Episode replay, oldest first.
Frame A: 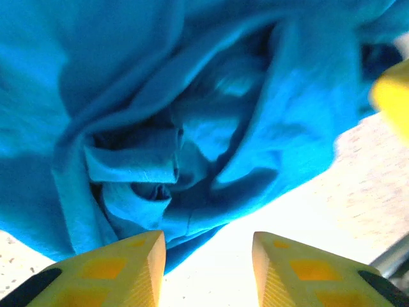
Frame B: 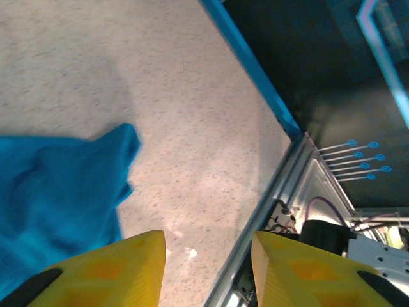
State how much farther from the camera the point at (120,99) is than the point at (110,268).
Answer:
27.4 cm.
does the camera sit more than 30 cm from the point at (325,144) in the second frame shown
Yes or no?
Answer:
Yes.
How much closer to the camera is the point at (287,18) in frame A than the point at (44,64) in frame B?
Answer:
16.2 cm.
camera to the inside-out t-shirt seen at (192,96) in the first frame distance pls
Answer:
13.4 cm.
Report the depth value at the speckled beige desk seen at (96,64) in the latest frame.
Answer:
33.4 cm.
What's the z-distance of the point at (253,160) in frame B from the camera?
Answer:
48.9 cm.
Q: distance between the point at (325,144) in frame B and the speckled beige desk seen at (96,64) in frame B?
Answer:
53.5 cm.
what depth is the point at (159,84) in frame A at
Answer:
13.0 cm.
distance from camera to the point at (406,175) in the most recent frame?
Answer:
55.0 cm.
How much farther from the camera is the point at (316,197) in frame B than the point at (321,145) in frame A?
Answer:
45.6 cm.
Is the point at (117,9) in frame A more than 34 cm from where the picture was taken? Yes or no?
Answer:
No.
